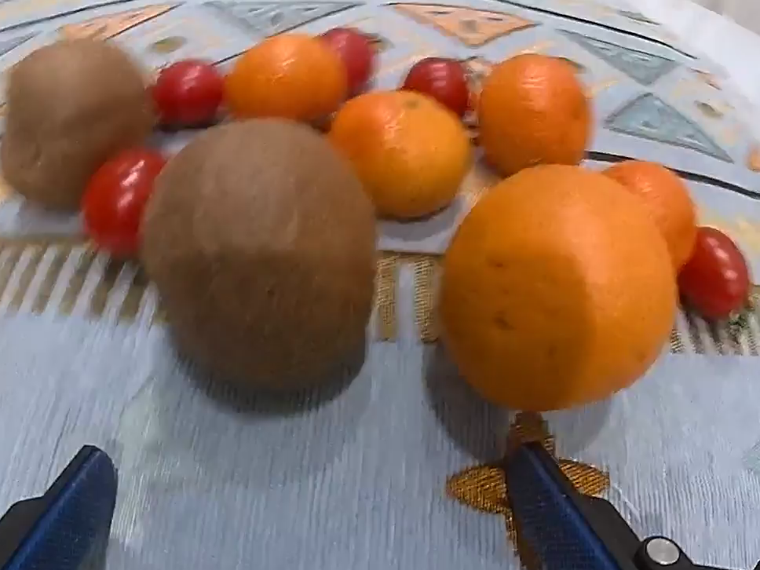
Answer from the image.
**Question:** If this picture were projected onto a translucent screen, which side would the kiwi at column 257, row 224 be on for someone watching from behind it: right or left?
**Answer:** right

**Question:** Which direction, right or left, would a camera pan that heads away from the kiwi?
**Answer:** right

